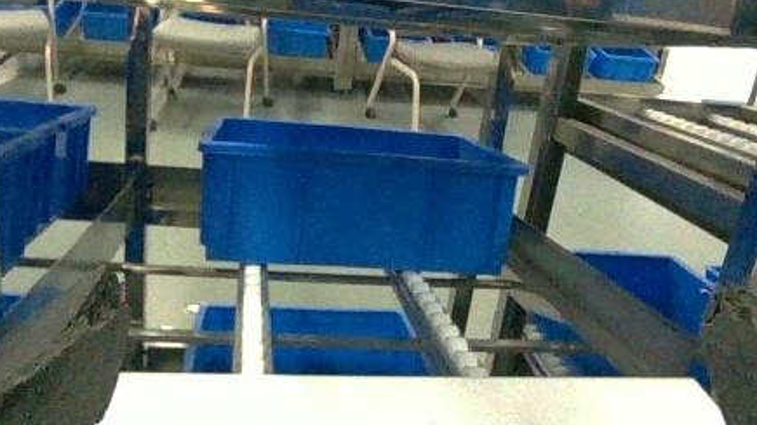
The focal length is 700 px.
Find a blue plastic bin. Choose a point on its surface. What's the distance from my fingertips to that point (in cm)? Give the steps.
Where the fingertips would meet: pixel (415, 291), depth ≈ 10.1 cm
Blue plastic bin: pixel (329, 195), depth ≈ 99.7 cm
Forward = object depth − fingertip depth = 99.7 − 10.1 = 89.6 cm
Right of the fingertips ≈ -4.3 cm
Down from the fingertips ≈ 6.6 cm
Distance = √(forward² + right² + down²) = √(89.6² + (-4.3)² + 6.6²) = 89.9 cm
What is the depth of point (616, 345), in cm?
84.1
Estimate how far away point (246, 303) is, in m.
0.86
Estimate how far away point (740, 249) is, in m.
0.64
